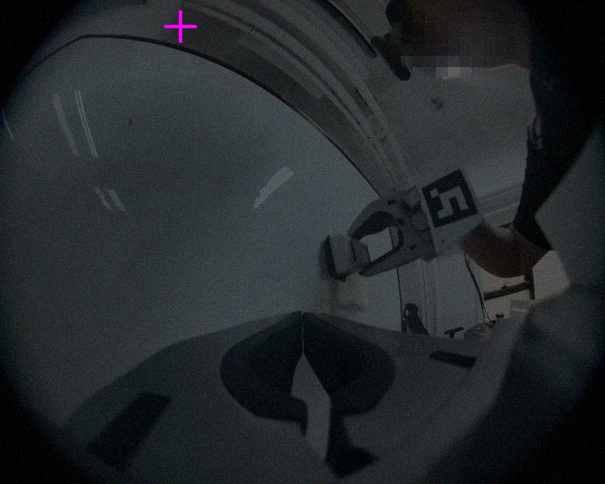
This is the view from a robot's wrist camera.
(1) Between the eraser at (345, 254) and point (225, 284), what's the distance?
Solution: The eraser at (345, 254) and point (225, 284) are 0.146 m apart.
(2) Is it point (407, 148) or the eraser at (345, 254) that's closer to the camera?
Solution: Depth-wise, of point (407, 148) and the eraser at (345, 254), the nearer is the eraser at (345, 254).
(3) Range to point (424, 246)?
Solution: Relative to the camera, point (424, 246) sits at a depth of 0.152 m.
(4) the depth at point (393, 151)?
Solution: Point (393, 151) sits 1.391 m from the camera.
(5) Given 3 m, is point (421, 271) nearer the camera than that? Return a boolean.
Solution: true
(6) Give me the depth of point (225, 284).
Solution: The camera depth at point (225, 284) is 0.116 m.
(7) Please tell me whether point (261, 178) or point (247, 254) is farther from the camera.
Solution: Between point (261, 178) and point (247, 254), the object deeper in the scene is point (261, 178).
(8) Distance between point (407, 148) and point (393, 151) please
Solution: The real-world distance between point (407, 148) and point (393, 151) is approximately 0.939 m.
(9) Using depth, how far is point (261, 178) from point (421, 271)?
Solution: The straight-line distance between point (261, 178) and point (421, 271) is 2.147 m.
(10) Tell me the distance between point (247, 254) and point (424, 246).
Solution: Point (247, 254) and point (424, 246) sit about 0.214 m from each other.
